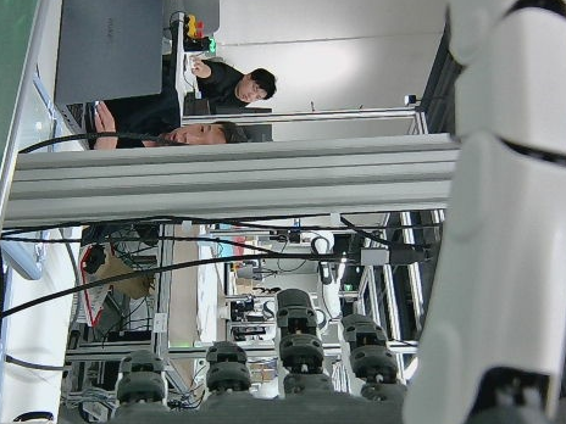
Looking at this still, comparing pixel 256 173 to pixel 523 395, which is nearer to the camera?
pixel 523 395

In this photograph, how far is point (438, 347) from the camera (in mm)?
74

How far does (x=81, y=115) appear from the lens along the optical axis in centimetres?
127.1

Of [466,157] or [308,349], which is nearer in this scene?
[466,157]

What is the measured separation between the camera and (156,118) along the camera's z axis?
1563 mm

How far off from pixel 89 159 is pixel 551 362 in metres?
0.481

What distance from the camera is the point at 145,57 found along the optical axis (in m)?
1.150

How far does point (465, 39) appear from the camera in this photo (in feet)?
0.284

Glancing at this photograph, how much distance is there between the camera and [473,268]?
7.3cm

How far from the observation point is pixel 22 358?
36.94 inches

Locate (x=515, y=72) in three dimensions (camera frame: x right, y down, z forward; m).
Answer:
(0.031, -0.018, 0.078)

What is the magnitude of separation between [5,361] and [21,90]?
2.185ft

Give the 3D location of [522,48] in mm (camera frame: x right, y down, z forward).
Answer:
(32, -22, 79)

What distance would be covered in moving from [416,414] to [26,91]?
36.1 cm

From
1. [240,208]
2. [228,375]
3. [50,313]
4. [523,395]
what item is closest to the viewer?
[523,395]

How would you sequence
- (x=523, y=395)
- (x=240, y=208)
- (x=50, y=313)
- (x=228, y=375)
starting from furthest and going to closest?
(x=50, y=313)
(x=240, y=208)
(x=228, y=375)
(x=523, y=395)

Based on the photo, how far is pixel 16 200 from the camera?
1.598ft

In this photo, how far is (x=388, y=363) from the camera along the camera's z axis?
0.211 meters

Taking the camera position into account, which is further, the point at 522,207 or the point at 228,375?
the point at 228,375

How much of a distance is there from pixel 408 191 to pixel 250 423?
1.364ft

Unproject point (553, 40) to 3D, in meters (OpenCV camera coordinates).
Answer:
(0.036, -0.023, 0.079)
